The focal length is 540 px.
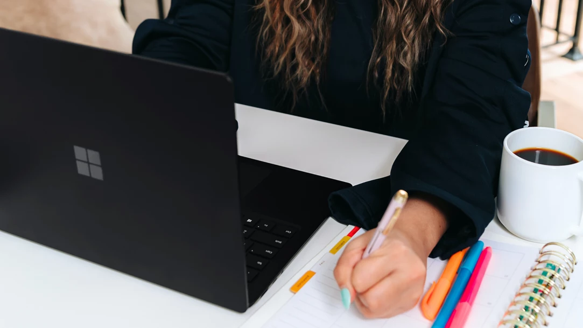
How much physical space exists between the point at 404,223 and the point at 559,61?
282 centimetres

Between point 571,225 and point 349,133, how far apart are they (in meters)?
0.37

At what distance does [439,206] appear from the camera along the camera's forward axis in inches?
24.2

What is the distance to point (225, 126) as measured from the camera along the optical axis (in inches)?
15.8

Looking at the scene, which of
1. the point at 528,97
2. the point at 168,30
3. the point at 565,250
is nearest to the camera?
the point at 565,250

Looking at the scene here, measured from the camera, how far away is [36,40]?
0.46 metres

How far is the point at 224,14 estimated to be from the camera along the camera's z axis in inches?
40.9

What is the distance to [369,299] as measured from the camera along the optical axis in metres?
0.49

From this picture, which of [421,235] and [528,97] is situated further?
[528,97]

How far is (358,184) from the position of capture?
69 centimetres

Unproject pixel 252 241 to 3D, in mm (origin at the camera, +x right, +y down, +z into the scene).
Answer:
(-44, 86, 596)

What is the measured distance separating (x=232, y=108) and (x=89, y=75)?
0.14 metres

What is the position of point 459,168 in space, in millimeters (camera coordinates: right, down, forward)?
(197, 5, 626)

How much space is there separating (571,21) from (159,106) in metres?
3.67

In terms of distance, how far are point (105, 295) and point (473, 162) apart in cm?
43

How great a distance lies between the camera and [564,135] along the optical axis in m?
0.63

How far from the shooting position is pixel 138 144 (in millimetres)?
456

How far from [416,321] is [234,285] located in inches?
7.0

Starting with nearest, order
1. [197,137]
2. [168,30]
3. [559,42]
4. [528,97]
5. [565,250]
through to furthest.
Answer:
1. [197,137]
2. [565,250]
3. [528,97]
4. [168,30]
5. [559,42]

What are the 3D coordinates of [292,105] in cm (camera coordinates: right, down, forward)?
(0, -12, 111)

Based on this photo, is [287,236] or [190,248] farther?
[287,236]

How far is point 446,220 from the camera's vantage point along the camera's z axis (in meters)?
0.61

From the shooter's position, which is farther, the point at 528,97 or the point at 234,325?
the point at 528,97
